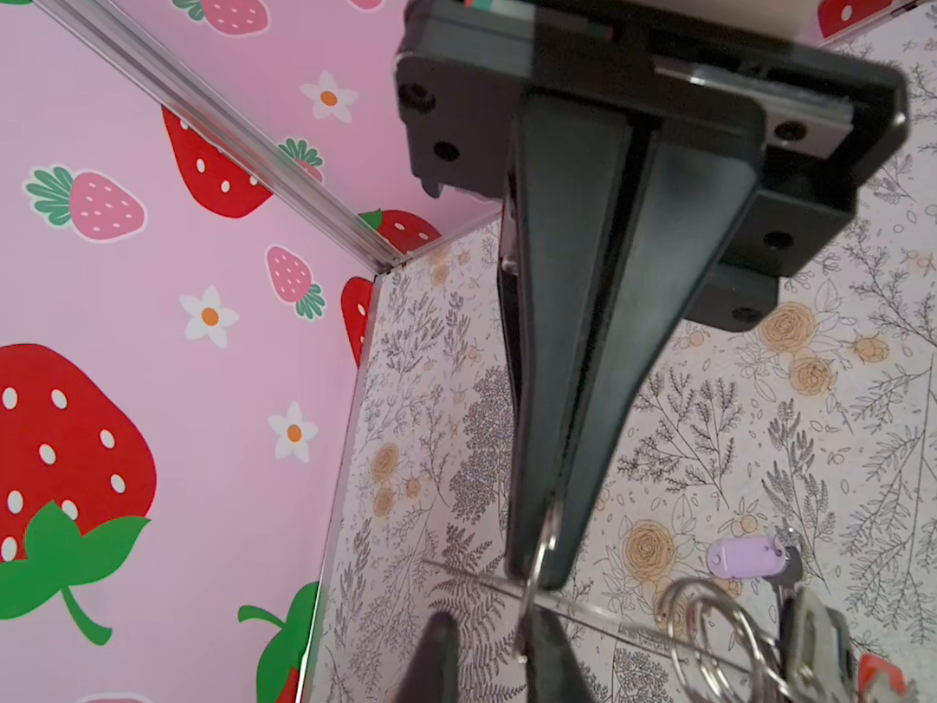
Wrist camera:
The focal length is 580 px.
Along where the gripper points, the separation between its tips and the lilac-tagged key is 8.0 inches.
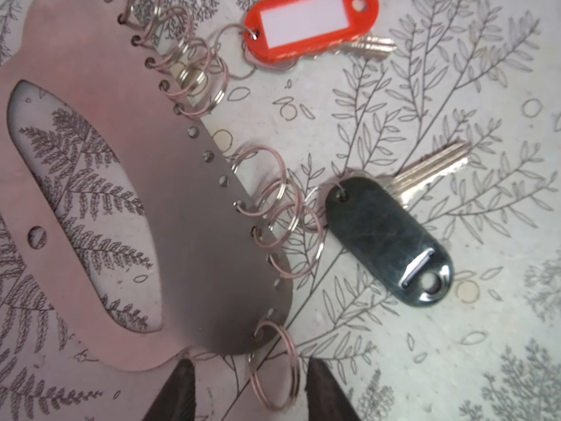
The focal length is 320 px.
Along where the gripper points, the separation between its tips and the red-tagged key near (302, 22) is 2.7 inches.
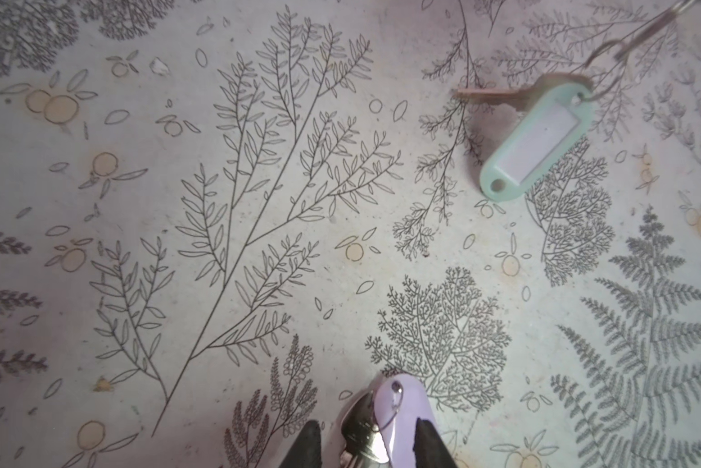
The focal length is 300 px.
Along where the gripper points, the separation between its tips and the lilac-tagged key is 0.9 inches.
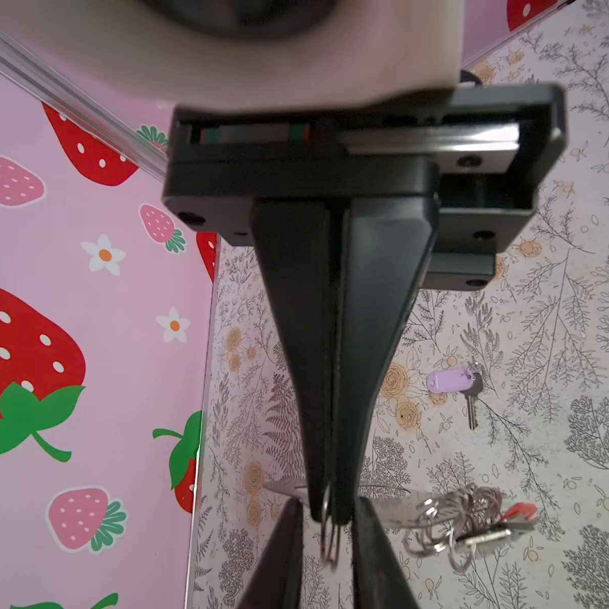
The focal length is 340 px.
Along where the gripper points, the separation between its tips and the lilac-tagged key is 9.3 inches.
